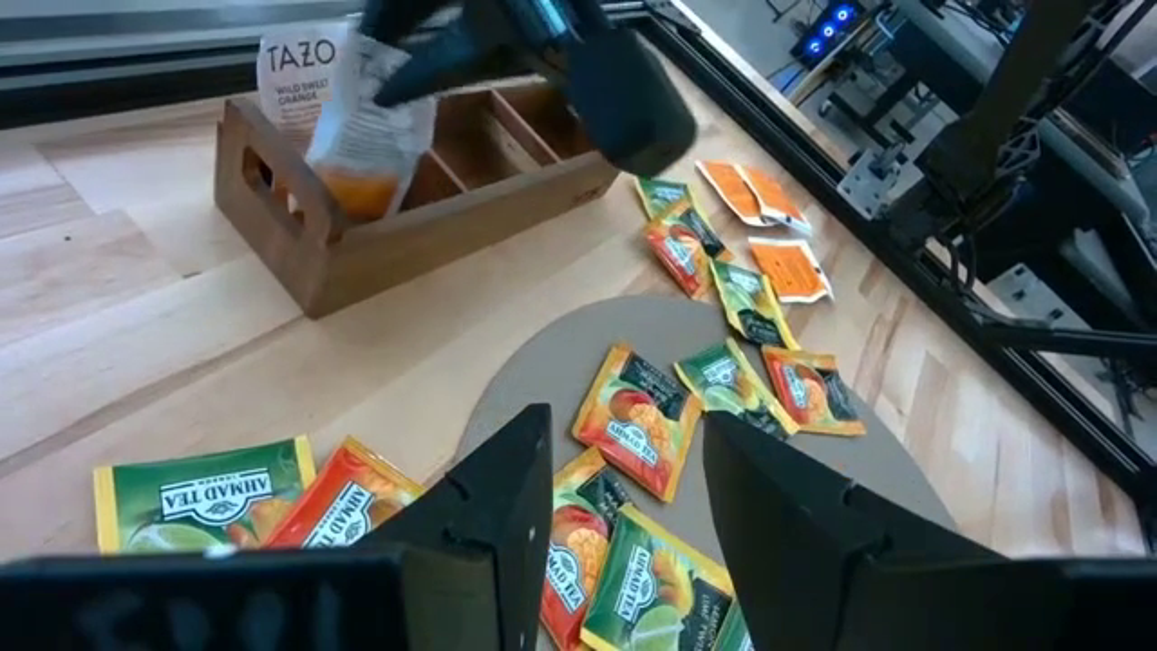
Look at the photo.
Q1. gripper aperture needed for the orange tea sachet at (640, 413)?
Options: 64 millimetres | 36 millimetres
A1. 64 millimetres

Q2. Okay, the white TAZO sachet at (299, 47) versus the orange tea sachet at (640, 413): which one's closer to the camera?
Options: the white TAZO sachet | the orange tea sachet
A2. the white TAZO sachet

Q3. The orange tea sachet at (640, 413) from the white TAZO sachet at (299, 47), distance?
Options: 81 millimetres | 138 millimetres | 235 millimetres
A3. 235 millimetres

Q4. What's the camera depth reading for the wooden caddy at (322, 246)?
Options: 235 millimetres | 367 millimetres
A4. 235 millimetres

